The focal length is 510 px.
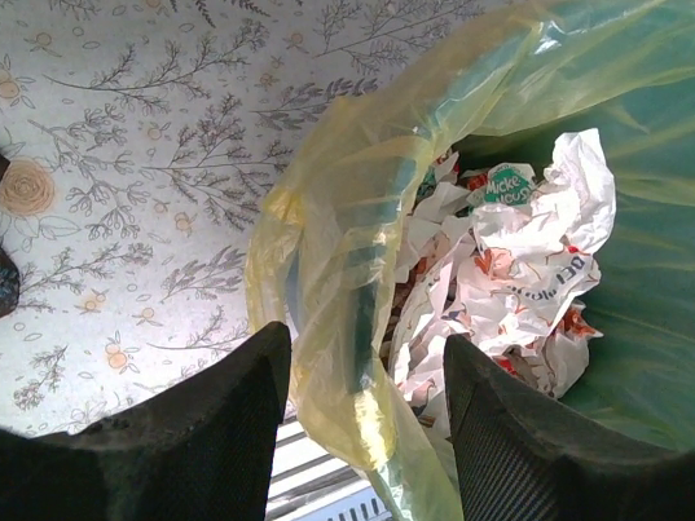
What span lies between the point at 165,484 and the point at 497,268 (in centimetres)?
23.4

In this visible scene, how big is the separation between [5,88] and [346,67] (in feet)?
0.81

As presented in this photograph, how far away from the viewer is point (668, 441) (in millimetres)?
285

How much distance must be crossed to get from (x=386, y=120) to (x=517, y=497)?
11.8cm

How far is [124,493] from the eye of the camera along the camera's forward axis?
0.05 m

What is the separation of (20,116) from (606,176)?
37.9 cm

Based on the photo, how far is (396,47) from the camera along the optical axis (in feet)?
1.44

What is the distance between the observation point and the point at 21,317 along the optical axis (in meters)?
0.37

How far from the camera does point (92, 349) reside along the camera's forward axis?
1.261 ft

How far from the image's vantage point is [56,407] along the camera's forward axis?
0.38m

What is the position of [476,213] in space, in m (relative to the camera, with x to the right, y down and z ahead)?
(0.070, -0.025, 0.272)

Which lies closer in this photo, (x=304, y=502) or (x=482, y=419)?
(x=482, y=419)

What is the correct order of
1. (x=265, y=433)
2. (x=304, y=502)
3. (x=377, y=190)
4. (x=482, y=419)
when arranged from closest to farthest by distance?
(x=482, y=419) → (x=265, y=433) → (x=377, y=190) → (x=304, y=502)

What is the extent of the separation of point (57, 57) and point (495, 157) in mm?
307

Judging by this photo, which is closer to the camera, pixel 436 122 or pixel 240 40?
pixel 436 122

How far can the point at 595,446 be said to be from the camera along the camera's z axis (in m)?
0.07

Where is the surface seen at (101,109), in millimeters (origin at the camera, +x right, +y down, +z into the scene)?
(-176, -109, 373)

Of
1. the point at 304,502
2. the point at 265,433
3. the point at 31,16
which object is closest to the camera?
the point at 265,433

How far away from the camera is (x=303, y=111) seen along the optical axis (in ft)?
1.37

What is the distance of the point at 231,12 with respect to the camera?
15.55 inches

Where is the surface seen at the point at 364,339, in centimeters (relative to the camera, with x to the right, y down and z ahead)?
(0.5, 2.3, 14.4)

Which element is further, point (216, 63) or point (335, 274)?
point (216, 63)

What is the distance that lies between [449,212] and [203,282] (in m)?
0.21
